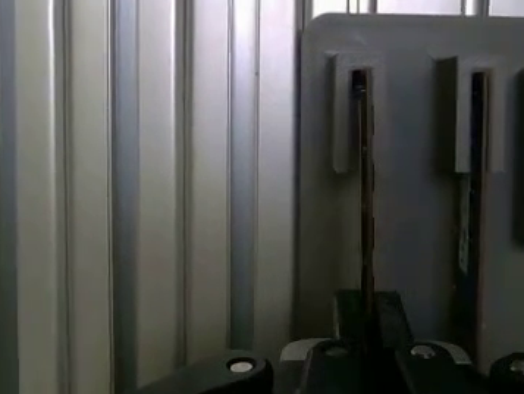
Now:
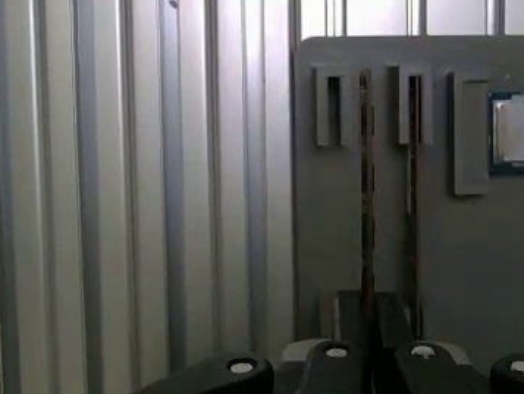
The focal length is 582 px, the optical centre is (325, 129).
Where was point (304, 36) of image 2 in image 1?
[317, 9]
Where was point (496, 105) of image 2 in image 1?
out of view
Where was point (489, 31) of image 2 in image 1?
out of view
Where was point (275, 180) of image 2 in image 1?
[270, 215]
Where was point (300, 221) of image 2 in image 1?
[304, 275]
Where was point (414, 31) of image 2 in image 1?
[470, 7]
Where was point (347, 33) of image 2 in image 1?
[377, 5]
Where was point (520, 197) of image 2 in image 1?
out of view
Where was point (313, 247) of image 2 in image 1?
[321, 313]
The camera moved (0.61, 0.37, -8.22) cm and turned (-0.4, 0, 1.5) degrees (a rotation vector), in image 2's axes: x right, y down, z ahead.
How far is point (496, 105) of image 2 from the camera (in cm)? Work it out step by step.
Same point in image 1: out of view, so can't triangulate
Estimated depth ≈ 26.6 cm
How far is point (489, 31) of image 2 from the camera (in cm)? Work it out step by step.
Same point in image 1: out of view, so can't triangulate
Estimated depth ≈ 28.2 cm
